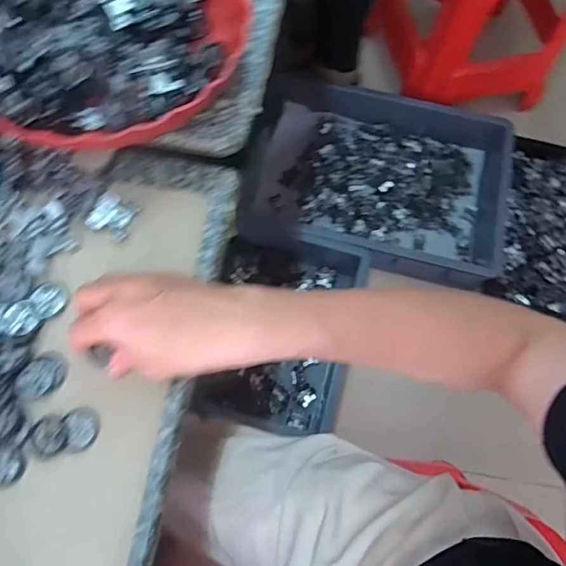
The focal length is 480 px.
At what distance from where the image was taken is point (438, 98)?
120.3cm

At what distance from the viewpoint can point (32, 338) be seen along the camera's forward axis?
1.171 feet

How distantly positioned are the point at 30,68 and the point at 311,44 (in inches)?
37.77

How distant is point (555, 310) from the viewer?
3.463ft

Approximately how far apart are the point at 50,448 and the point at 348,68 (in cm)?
110.8

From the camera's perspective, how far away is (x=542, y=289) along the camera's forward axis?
41.40 inches

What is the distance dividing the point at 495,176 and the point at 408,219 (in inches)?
8.98

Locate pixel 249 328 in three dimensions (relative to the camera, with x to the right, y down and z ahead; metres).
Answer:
(-0.021, 0.028, 0.294)

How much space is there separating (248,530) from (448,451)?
916 mm

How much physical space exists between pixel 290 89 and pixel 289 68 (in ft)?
0.154

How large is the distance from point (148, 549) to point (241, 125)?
32.8cm

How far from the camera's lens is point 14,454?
33.5 cm

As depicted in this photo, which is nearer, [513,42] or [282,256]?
[282,256]

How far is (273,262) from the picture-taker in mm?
1141

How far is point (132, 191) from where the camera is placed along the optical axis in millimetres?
406

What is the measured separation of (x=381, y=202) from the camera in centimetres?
114.3

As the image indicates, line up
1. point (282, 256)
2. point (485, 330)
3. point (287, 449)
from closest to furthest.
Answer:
point (485, 330) < point (287, 449) < point (282, 256)

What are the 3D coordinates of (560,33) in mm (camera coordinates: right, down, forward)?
(622, -559, 1084)

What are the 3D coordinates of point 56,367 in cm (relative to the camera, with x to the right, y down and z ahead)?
(-16.7, 6.2, 35.7)

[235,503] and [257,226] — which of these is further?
[257,226]

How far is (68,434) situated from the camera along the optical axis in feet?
1.112

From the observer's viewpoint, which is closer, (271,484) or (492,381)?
(492,381)

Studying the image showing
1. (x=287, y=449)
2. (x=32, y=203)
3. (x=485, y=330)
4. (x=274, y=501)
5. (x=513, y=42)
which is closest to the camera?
(x=485, y=330)
